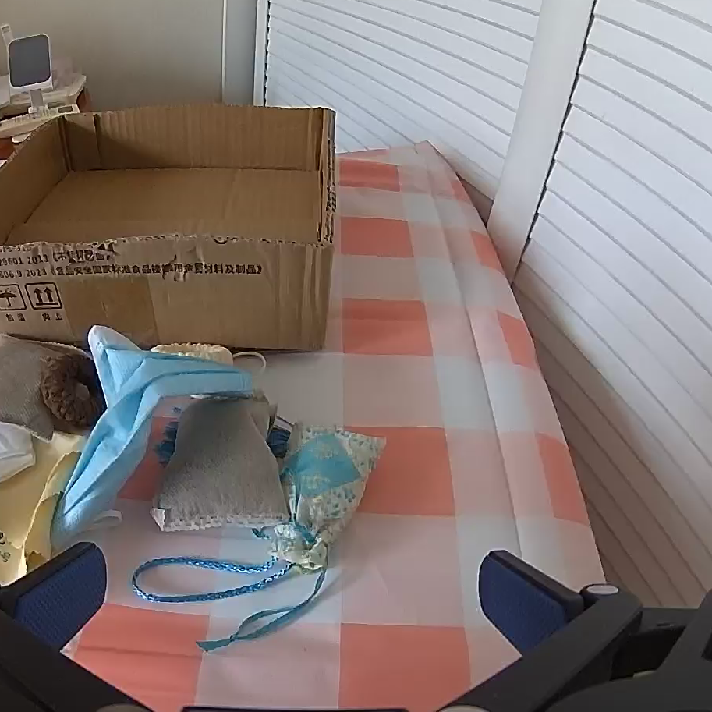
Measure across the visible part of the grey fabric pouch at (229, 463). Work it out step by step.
True size ≈ 5.3 cm
Edges: (166, 467), (277, 461)
Size in the image = sqrt((277 - 166)^2 + (467 - 461)^2) = 111 px
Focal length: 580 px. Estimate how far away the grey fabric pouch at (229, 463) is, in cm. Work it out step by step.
Distance = focal length * true size / size in the image = 580 * 5.3 / 111 = 27.7 cm
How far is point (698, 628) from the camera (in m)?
0.073
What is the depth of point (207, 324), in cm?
31.9
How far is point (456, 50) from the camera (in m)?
0.480
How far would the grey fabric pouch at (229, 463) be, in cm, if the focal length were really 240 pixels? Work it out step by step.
Distance = focal length * true size / size in the image = 240 * 5.3 / 111 = 11.5 cm
